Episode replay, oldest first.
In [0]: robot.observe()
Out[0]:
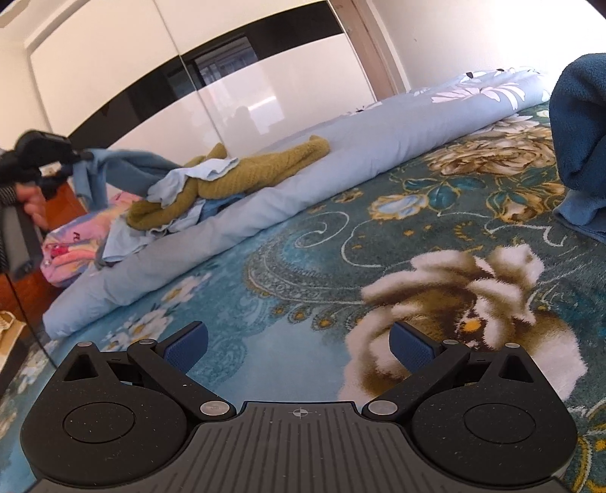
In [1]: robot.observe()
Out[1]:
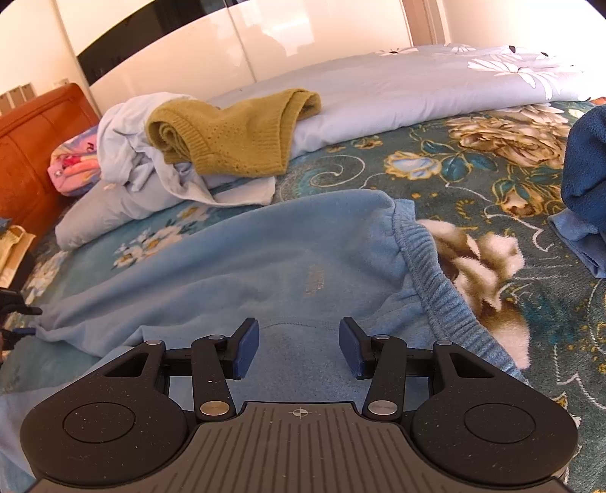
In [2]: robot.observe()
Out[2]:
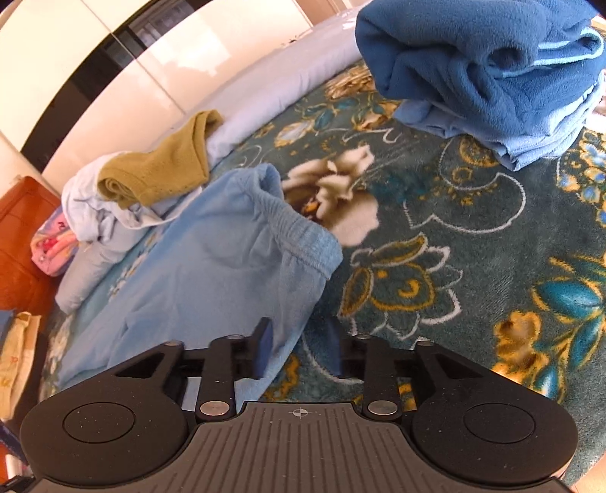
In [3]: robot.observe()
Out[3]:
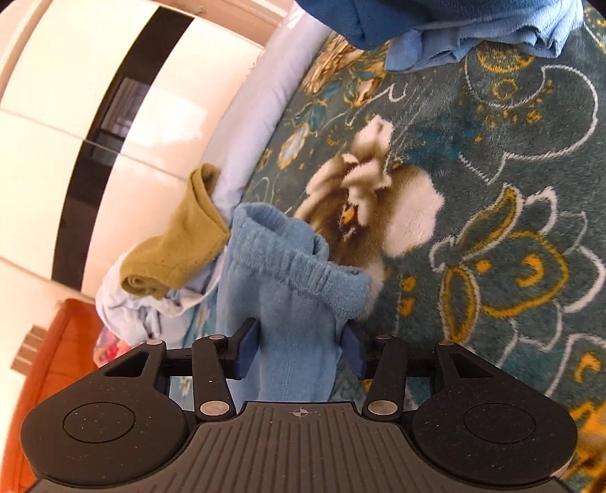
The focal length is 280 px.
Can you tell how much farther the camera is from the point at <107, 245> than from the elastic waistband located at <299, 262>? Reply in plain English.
The gap is 150.9cm.
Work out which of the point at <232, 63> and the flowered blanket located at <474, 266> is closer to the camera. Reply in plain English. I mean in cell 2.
It's the flowered blanket located at <474, 266>.
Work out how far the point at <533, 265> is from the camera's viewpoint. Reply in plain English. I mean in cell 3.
That's 8.1cm.
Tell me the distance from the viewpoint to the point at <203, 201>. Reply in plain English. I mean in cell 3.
The camera is 46.8cm from the point at <203, 201>.
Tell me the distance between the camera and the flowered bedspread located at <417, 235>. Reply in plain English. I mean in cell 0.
Somewhere near 24.6cm.
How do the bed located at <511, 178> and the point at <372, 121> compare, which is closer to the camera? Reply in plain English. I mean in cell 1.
The bed located at <511, 178> is nearer the lens.
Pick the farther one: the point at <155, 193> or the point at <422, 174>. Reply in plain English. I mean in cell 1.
The point at <155, 193> is the more distant one.
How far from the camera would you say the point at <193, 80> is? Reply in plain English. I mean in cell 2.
It's roughly 144.2cm from the lens.
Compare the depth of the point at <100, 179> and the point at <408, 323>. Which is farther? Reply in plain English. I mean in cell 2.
The point at <100, 179> is further.
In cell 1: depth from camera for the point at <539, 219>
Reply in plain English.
I'd say 19.3cm.
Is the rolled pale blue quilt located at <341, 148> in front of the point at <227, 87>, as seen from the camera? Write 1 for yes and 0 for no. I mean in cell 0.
1
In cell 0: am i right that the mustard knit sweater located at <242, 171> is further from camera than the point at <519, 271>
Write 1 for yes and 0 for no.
1
